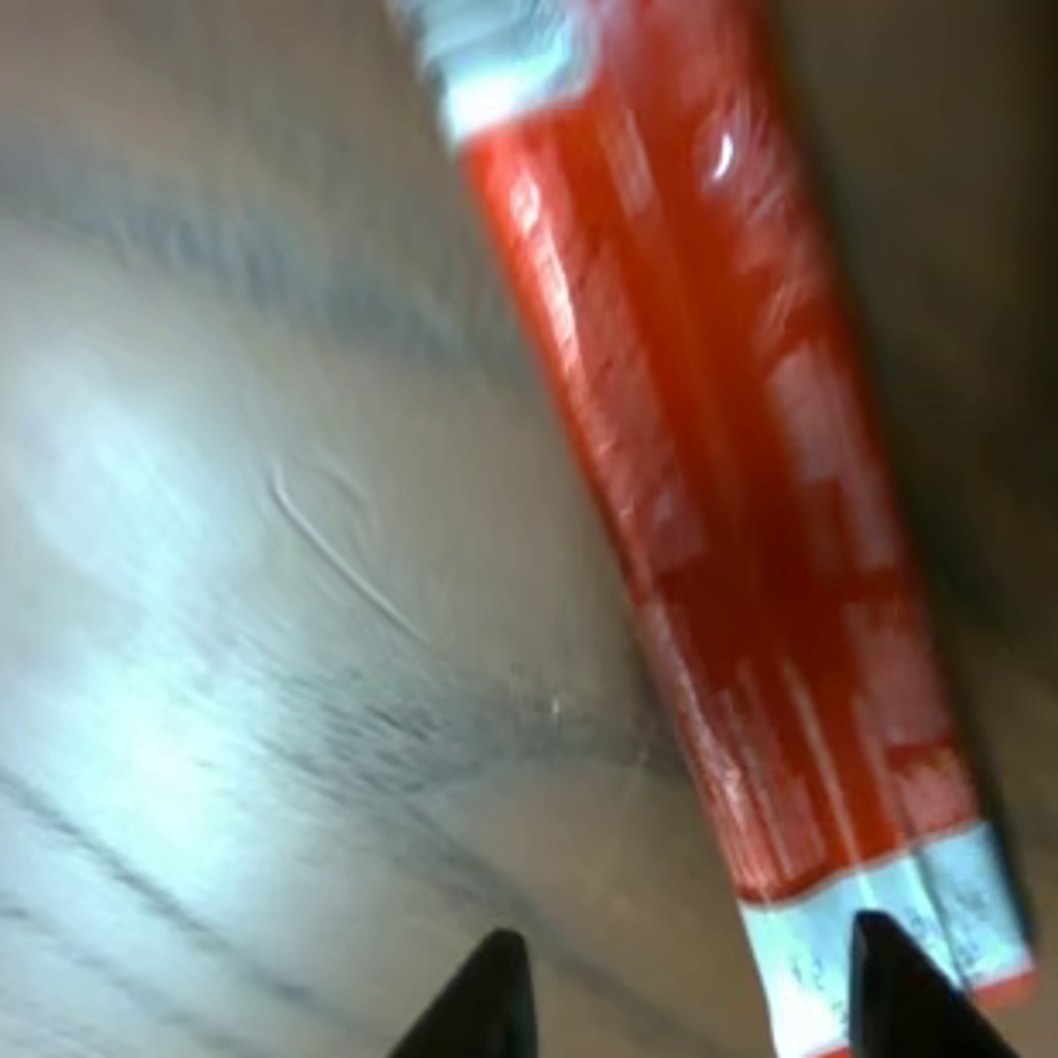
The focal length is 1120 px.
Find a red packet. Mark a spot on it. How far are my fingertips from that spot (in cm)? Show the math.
Where the fingertips would meet: at (661, 1019), depth ≈ 9.5 cm
Red packet: at (611, 107), depth ≈ 10.2 cm
Ahead = object depth - fingertip depth = 10.2 - 9.5 = 0.7 cm
Right of the fingertips ≈ -0.5 cm
Down from the fingertips ≈ -8.1 cm
Total distance = sqrt(ahead^2 + right^2 + down^2) = sqrt(0.7^2 + (-0.5)^2 + (-8.1)^2) = 8.1 cm
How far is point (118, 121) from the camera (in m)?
0.10
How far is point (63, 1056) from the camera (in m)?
0.13
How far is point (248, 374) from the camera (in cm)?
10.9
